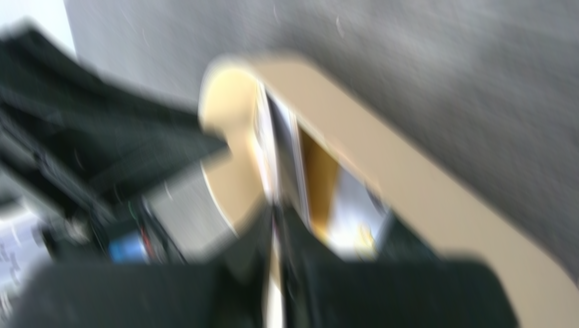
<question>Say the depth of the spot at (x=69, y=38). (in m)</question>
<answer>0.526 metres</answer>
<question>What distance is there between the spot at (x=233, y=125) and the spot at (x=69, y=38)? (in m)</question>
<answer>0.518 metres</answer>
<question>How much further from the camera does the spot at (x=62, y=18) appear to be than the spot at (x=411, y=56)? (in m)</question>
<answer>0.390 metres</answer>
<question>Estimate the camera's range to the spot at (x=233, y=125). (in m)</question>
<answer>0.190 metres</answer>
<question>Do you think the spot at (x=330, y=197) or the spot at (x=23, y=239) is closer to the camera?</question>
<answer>the spot at (x=330, y=197)</answer>
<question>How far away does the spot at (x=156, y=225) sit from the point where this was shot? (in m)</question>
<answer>0.492 metres</answer>
